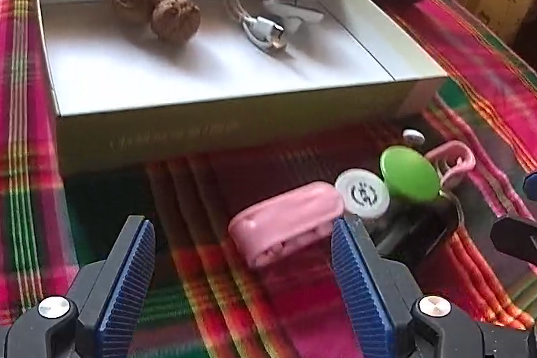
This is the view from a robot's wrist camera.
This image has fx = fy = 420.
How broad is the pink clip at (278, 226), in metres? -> 0.023
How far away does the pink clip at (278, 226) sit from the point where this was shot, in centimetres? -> 15.6
